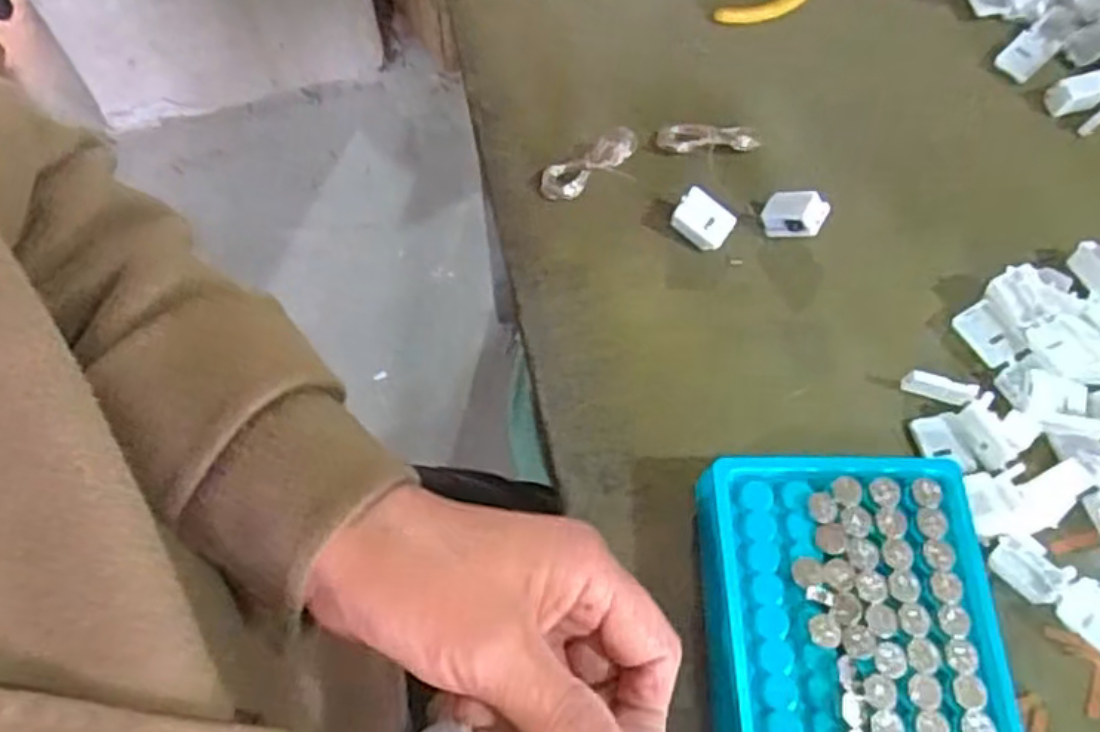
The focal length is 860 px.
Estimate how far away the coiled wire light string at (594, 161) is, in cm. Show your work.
Edge pixels: (539, 195), (638, 139)
Physical size ≈ 5.6 cm
Apparent size = √((638 − 539)² + (195 − 139)²) = 114 px
Distance from the camera = focal length × physical size ÷ apparent size = 860 × 5.6 ÷ 114 = 42.2 cm
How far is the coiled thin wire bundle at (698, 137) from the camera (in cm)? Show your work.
Edge pixels: (651, 140), (759, 140)
Physical size ≈ 5.4 cm
Apparent size = 759 − 651 = 108 px
Distance from the camera = focal length × physical size ÷ apparent size = 860 × 5.4 ÷ 108 = 43.0 cm
